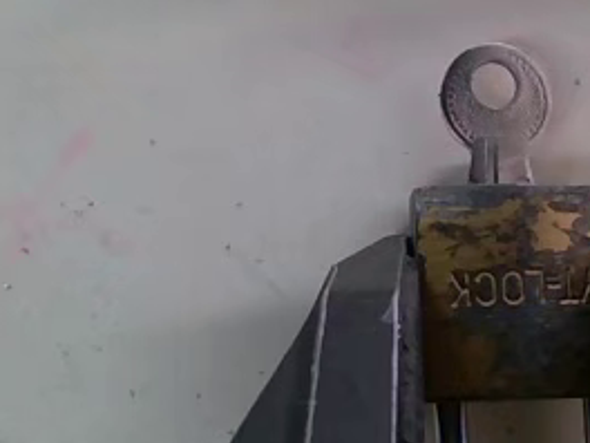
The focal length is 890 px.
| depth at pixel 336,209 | 0.112 m |
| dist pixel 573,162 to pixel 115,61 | 0.061 m |
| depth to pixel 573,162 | 0.108 m |
